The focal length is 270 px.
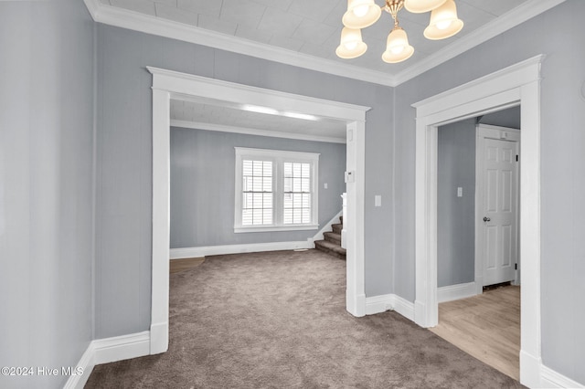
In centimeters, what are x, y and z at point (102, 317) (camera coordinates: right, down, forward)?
(-150, 97, 217)

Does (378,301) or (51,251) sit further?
(378,301)

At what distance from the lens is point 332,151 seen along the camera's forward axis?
6.95 m

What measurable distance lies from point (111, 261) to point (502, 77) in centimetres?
345

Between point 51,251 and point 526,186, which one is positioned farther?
point 526,186

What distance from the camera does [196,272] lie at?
4.59m

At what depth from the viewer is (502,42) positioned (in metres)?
2.21

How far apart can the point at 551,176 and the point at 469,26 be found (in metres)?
1.38

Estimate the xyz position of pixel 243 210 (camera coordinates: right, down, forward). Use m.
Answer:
(-1.10, 0.36, 6.12)

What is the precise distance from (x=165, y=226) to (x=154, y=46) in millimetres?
1542

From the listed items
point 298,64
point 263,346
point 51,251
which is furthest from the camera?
point 298,64

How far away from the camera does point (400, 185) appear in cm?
320

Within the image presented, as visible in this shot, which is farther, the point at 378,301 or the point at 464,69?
the point at 378,301

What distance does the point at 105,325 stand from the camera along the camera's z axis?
217 centimetres

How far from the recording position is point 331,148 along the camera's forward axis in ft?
22.8

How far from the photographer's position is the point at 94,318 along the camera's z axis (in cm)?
214

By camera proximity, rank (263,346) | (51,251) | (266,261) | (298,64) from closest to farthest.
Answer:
(51,251) → (263,346) → (298,64) → (266,261)

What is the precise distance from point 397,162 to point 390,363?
82.0 inches

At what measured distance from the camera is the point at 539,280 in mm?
1938

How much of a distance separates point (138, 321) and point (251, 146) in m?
4.46

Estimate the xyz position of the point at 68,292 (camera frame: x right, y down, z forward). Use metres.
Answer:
(-1.36, 0.60, 1.66)

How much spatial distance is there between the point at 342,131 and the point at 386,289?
3.88 metres

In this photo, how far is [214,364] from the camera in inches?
84.4
